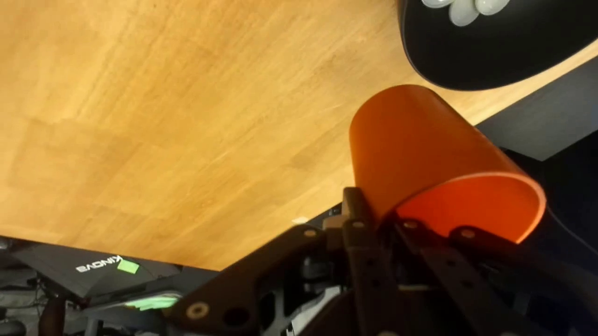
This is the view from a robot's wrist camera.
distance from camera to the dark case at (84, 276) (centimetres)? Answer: 159.0 centimetres
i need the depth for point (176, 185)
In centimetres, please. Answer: 45.7 centimetres
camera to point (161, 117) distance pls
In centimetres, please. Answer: 35.4 centimetres
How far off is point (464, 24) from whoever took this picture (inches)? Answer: 11.6 inches
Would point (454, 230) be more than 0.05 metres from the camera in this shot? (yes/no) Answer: yes
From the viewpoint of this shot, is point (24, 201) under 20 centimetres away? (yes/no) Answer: no
